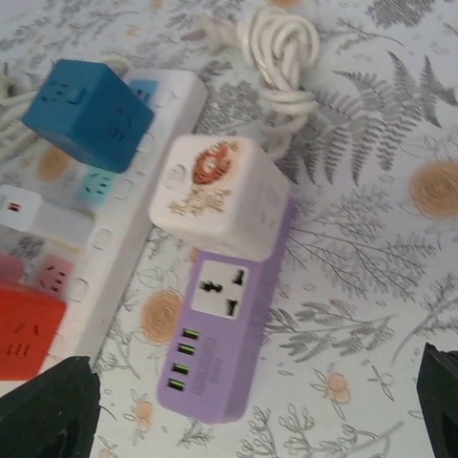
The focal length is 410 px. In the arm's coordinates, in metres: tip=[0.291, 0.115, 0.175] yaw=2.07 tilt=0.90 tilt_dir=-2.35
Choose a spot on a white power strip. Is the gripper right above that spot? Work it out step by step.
White power strip: at (109, 195)
Where the gripper would land: (367, 397)
Error right in the image ≈ -0.182 m
Error up in the image ≈ 0.151 m
Image right, in the arm's axes = (cos(yaw), sin(yaw)) = (cos(2.07), sin(2.07)) = (-0.479, 0.878)
Image up, in the arm's axes = (-sin(yaw), cos(yaw)) = (-0.878, -0.479)
Move = error right × image right + error up × image up = -0.182 × (-0.479, 0.878) + 0.151 × (-0.878, -0.479) = (-0.045, -0.232) m
Goal = tip + move = (0.291, 0.115) + (-0.045, -0.232) = (0.246, -0.117) m
Distance to move = √((-0.045)² + (-0.232)²) = 0.236 m
Lined up (within 0.02 m)? 0.236 ≥ 0.02, so no
